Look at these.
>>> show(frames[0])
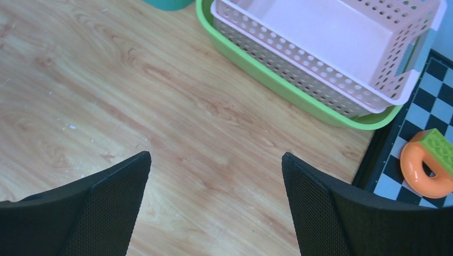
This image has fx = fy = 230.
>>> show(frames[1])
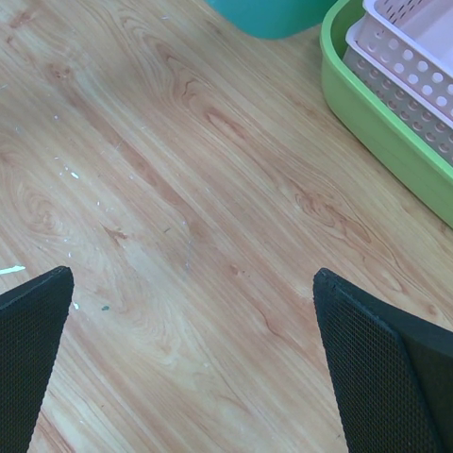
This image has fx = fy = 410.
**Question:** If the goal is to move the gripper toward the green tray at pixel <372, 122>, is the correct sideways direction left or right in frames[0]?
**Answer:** Right

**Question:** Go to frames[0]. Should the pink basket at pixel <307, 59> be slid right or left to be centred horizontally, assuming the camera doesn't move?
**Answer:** Left

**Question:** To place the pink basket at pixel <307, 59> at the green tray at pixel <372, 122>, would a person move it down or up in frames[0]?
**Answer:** Down

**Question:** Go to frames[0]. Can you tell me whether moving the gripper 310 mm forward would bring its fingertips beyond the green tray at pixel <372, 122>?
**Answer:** Yes

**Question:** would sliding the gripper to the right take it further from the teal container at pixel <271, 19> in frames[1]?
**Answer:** No

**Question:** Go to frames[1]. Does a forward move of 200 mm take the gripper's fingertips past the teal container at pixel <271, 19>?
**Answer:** No

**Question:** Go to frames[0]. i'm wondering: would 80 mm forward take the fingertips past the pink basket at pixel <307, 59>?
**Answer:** No

